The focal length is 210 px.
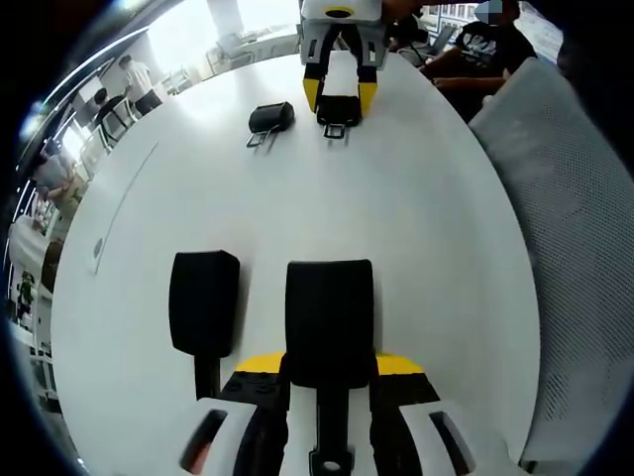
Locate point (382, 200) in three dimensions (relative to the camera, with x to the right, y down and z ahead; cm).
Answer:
(4.8, -4.4, 17.2)

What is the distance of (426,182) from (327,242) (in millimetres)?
112

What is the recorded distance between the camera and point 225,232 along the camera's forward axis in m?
0.173

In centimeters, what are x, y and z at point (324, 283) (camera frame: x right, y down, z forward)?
(-0.1, 1.6, 10.9)

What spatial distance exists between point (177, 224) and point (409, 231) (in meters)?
0.229

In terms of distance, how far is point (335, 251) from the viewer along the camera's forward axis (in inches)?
6.19

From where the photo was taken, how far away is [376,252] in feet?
0.506

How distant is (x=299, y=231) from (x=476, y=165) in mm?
216

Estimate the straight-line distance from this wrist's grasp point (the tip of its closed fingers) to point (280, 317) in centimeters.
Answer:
4.6

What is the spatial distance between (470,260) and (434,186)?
0.076 meters

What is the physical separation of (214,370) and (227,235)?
0.374 ft

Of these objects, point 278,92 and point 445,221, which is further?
point 278,92

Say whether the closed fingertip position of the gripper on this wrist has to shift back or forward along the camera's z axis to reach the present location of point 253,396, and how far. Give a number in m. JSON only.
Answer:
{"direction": "back", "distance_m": 0.054}

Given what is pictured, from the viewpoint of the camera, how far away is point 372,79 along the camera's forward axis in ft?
0.574

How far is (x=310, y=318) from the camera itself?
4.10 inches

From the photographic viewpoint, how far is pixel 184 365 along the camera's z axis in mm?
128

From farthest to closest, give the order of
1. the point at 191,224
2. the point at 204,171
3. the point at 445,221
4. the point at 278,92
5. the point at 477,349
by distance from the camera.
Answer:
1. the point at 278,92
2. the point at 204,171
3. the point at 191,224
4. the point at 445,221
5. the point at 477,349

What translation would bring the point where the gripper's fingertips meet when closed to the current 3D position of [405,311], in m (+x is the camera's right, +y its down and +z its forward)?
(0.051, -0.017, 0.020)

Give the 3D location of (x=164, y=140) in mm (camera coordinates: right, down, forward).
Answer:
(-324, -224, 281)

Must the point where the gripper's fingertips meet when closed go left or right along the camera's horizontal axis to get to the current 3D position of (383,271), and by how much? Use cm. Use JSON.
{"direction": "right", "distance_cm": 3.8}

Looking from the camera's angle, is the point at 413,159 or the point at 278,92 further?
the point at 278,92

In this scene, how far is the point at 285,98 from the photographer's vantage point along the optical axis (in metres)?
0.267

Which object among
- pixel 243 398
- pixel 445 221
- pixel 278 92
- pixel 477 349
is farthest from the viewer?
pixel 278 92

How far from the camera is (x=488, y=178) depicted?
17.7 centimetres

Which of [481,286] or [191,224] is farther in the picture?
[191,224]

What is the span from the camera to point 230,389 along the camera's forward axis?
0.064 m
